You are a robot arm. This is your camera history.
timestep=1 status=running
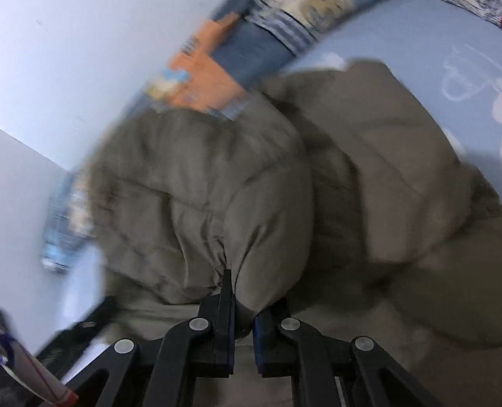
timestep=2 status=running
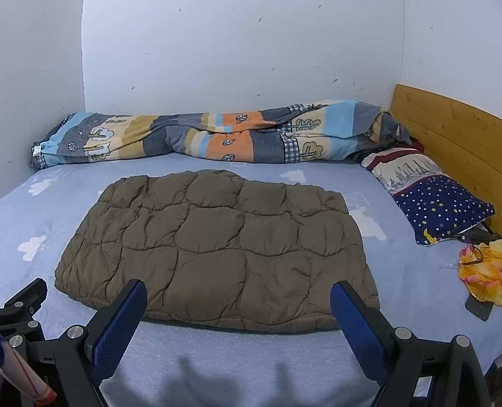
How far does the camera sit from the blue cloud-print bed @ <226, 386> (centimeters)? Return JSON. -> {"answer_cm": 24.9}
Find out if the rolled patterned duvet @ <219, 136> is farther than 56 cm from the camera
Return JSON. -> {"answer": true}
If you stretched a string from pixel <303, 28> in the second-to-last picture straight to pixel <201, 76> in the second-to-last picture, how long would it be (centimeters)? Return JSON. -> {"answer_cm": 22.6}
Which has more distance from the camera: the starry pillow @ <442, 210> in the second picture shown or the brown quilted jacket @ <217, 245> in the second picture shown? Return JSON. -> {"answer": "starry pillow"}
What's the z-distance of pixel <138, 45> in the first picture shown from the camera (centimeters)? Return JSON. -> {"answer_cm": 70.6}
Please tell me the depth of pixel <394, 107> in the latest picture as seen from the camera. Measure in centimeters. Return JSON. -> {"answer_cm": 120.4}
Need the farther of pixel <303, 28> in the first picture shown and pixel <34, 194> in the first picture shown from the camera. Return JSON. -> {"answer": "pixel <34, 194> in the first picture shown"}
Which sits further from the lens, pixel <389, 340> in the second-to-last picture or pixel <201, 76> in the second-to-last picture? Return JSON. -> {"answer": "pixel <201, 76> in the second-to-last picture"}
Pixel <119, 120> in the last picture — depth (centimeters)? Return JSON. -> {"answer_cm": 100.3}
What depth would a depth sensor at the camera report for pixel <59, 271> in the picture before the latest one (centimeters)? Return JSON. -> {"answer_cm": 76.8}
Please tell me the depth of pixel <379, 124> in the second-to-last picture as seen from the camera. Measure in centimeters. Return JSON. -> {"answer_cm": 16.2}
